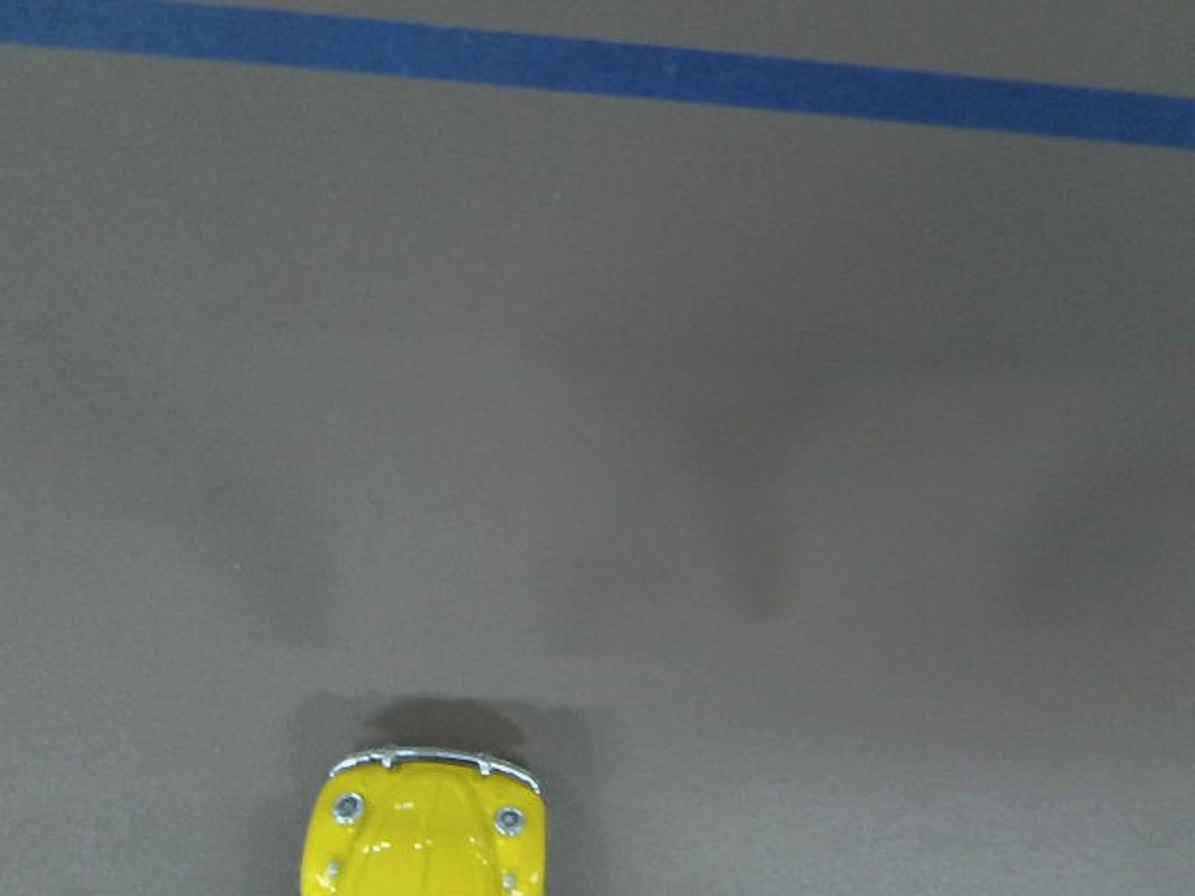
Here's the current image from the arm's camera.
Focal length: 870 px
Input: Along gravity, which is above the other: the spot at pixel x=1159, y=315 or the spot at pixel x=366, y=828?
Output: the spot at pixel x=366, y=828
